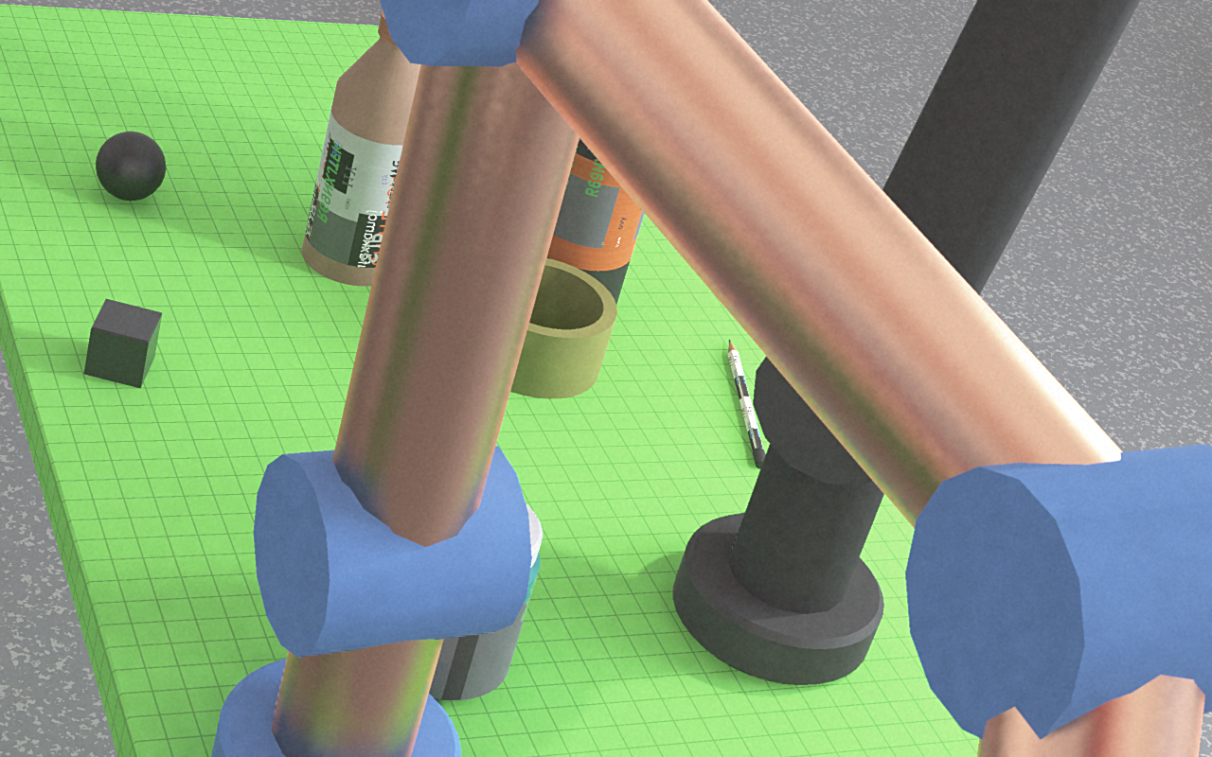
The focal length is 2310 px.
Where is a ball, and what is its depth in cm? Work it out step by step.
Position in the image: (131, 166)
Edge pixels: (96, 166), (165, 166)
Size in the image = 165 − 96 = 69 px
Actual size ≈ 4.5 cm
Distance = focal length × actual size ÷ size in the image = 2310 × 4.5 ÷ 69 = 150.7 cm
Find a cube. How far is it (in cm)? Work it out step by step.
Position in the image: (122, 343)
Edge pixels: (113, 380), (132, 305)
Size in the image = √((132 − 113)² + (380 − 305)²) = 77 px
Actual size ≈ 4.6 cm
Distance = focal length × actual size ÷ size in the image = 2310 × 4.6 ÷ 77 = 138.0 cm
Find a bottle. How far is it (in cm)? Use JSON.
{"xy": [360, 163], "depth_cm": 147.9}
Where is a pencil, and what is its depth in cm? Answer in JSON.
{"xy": [746, 406], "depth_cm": 151.5}
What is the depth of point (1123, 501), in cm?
73.8
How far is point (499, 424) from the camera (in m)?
1.014
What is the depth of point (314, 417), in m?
1.397
